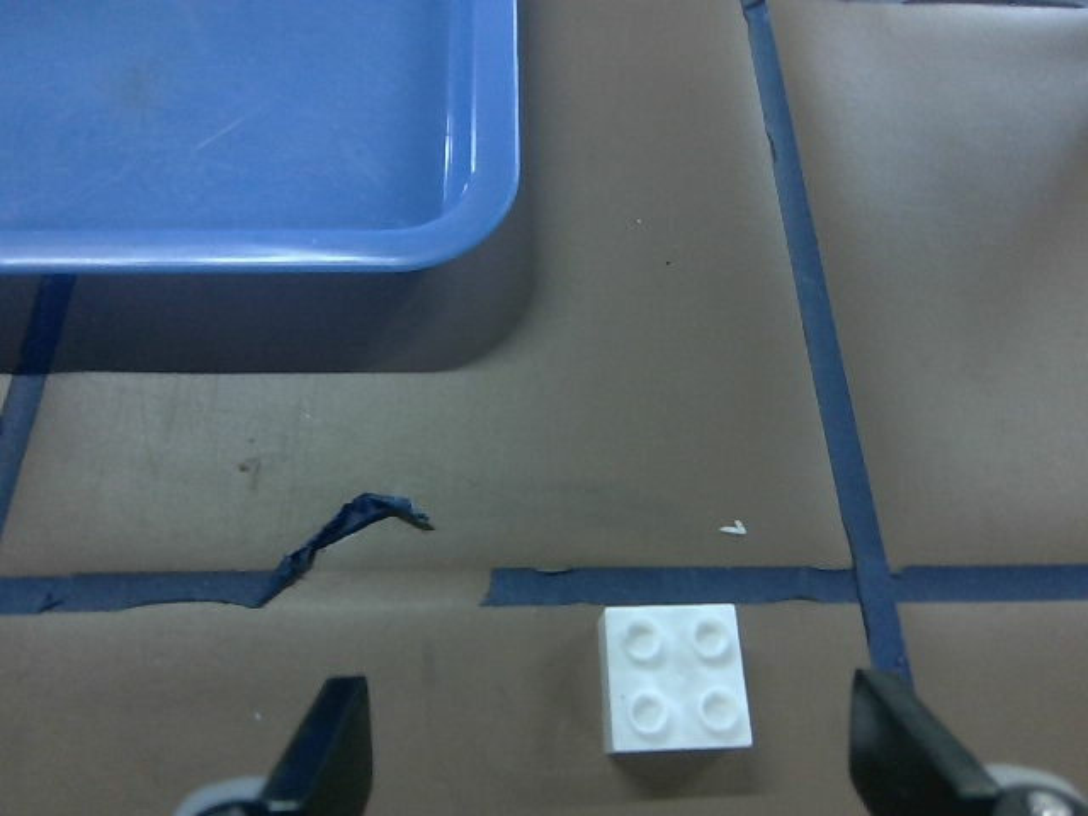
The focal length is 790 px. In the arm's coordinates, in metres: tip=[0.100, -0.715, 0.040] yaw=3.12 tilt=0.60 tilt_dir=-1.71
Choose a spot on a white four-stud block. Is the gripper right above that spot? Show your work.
White four-stud block: pixel (670, 658)
Where the gripper would land: (588, 720)
Gap right in the picture ≈ 0.017 m
Gap up in the picture ≈ 0.011 m
Picture right, in the arm's axes = (cos(yaw), sin(yaw)) = (cos(3.12), sin(3.12)) = (-1.000, 0.022)
Picture up, in the arm's axes = (-sin(yaw), cos(yaw)) = (-0.022, -1.000)
Move = gap right × picture right + gap up × picture up = 0.017 × (-1.000, 0.022) + 0.011 × (-0.022, -1.000) = (-0.017, -0.011) m
New position = tip + move = (0.100, -0.715) + (-0.017, -0.011) = (0.083, -0.726) m
Length of the move = √((-0.017)² + (-0.011)²) = 0.02025 m
Lined up (within 0.02 m)? 0.02025 ≥ 0.02, so no
